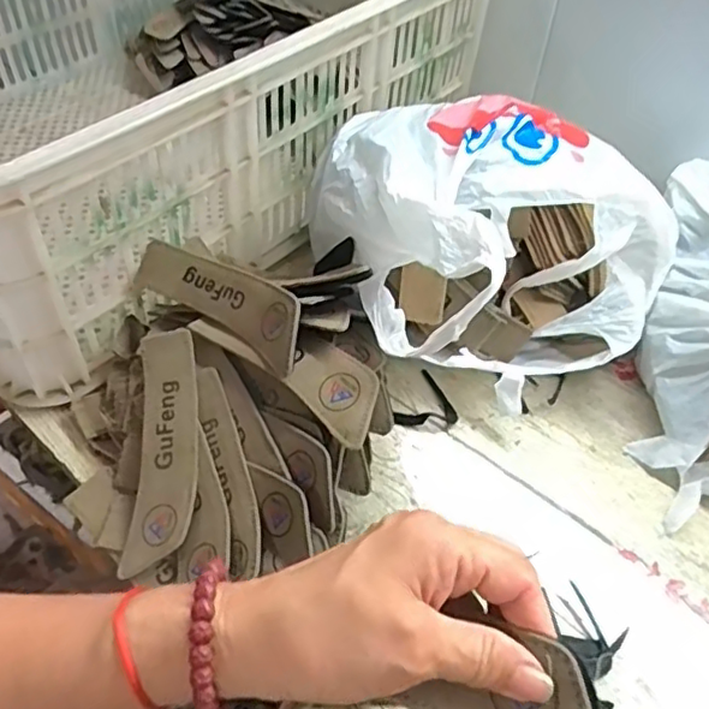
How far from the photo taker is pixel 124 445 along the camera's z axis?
45.9cm

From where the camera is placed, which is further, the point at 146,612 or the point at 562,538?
the point at 562,538

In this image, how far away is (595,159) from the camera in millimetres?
540

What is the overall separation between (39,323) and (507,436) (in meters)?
0.342

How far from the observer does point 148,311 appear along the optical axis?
0.526m

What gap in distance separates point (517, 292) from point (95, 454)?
1.142ft

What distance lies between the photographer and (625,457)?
0.506 meters

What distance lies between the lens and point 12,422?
945 millimetres

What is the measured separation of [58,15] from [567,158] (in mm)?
649

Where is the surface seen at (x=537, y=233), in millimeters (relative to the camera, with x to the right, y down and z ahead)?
(150, -99, 554)

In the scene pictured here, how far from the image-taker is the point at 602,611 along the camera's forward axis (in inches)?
16.49

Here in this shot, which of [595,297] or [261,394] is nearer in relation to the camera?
[261,394]

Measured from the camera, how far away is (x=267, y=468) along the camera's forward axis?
420mm

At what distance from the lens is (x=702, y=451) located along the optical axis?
1.577ft

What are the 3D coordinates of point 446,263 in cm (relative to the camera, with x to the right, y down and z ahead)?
(5.5, -5.4, 40.2)

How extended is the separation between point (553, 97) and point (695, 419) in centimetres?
44.6

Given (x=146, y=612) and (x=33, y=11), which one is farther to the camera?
(x=33, y=11)

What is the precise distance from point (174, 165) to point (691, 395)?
402 mm

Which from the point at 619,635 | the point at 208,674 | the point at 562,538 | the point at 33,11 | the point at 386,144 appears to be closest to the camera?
the point at 208,674

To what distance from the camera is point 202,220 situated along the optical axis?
1.715 ft

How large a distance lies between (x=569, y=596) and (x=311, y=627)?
25.6cm

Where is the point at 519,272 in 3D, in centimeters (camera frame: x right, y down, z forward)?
(13.4, -6.7, 54.9)

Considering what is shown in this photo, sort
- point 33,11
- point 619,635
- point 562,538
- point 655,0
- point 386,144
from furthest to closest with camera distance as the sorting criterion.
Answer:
1. point 33,11
2. point 655,0
3. point 386,144
4. point 562,538
5. point 619,635
